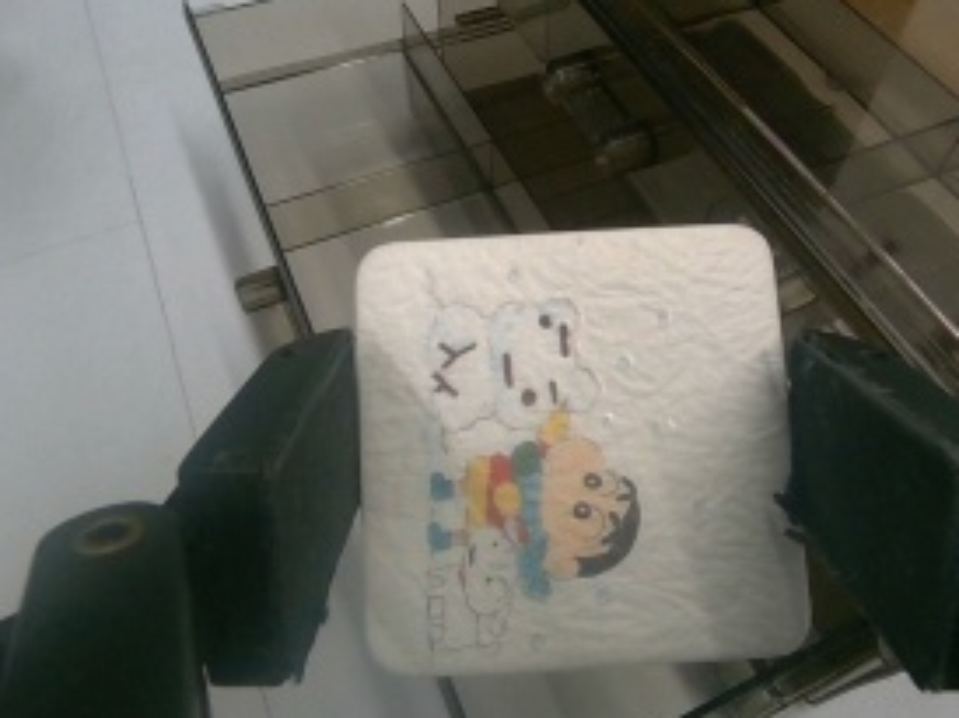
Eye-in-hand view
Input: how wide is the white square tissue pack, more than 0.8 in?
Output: yes
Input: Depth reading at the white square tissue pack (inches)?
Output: From the viewpoint of this photo, the white square tissue pack is 3.3 in away.
